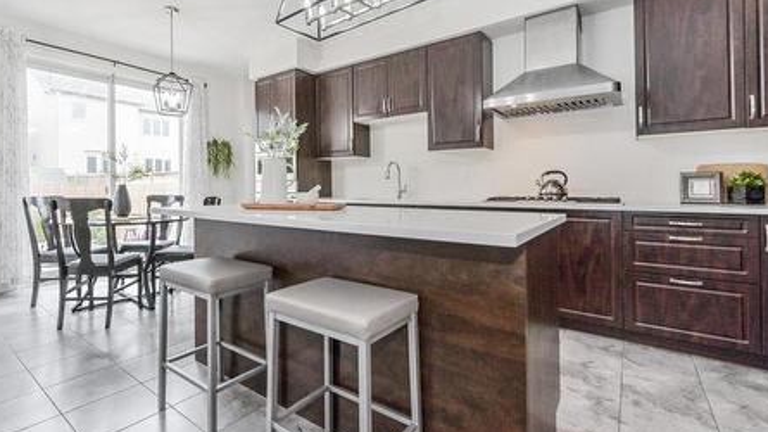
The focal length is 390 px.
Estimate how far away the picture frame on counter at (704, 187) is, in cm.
265.4
